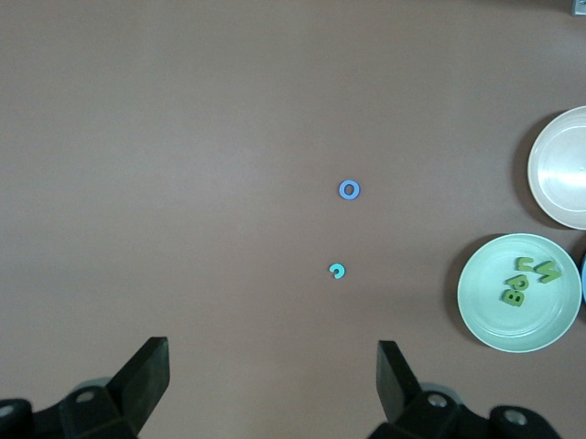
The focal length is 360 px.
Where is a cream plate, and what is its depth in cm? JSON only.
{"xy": [560, 179], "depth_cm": 58.1}
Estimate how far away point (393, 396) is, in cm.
12.4
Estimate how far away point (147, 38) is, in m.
0.600
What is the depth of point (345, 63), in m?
0.589
